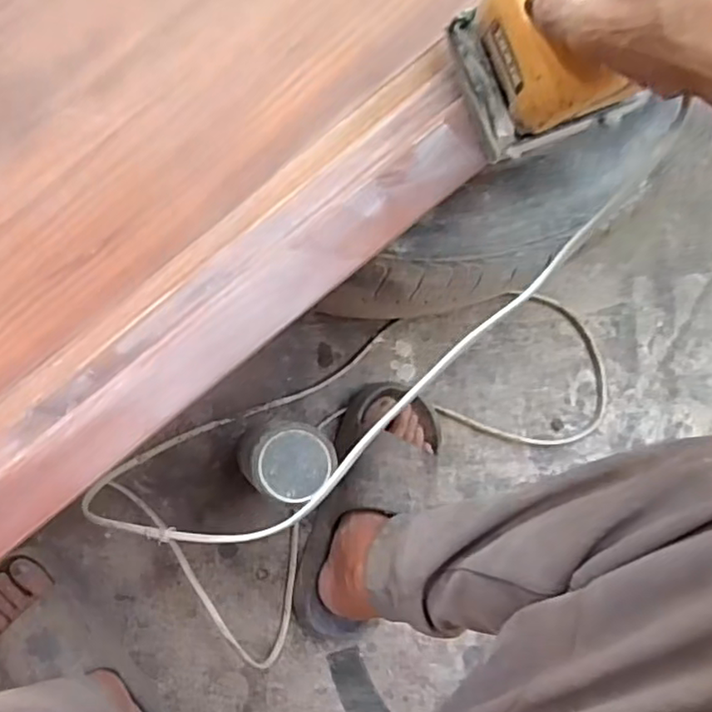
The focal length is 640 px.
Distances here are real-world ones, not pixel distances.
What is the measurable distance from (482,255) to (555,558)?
0.862 feet

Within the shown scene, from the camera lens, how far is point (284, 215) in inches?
18.92

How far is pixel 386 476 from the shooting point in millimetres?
667

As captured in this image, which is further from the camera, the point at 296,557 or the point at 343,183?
the point at 296,557

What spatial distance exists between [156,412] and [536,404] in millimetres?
513

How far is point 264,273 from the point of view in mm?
465

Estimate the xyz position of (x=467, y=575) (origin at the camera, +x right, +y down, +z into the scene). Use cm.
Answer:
(8.0, 16.8, 49.3)

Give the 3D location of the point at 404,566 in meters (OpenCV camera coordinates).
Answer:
(0.037, 0.180, 0.541)

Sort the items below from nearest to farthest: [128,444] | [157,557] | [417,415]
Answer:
[128,444] < [157,557] < [417,415]

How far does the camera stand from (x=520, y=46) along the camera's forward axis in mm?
464

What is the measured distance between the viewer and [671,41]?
1.184 ft

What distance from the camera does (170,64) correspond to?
0.47 meters

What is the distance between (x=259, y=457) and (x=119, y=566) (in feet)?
0.96

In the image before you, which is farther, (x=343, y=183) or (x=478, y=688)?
(x=343, y=183)

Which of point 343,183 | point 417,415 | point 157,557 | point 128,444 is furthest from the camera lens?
point 417,415

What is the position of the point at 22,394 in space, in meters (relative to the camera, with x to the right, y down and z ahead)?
(-0.236, 0.027, 0.416)

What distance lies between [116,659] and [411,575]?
14.10 inches

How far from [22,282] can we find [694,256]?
79.4 cm

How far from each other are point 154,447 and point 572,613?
0.46 metres

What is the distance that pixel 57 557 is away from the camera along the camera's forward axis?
63.4cm

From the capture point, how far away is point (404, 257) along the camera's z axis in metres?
0.56

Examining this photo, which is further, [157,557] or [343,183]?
[157,557]

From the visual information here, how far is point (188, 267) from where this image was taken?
45.8 cm
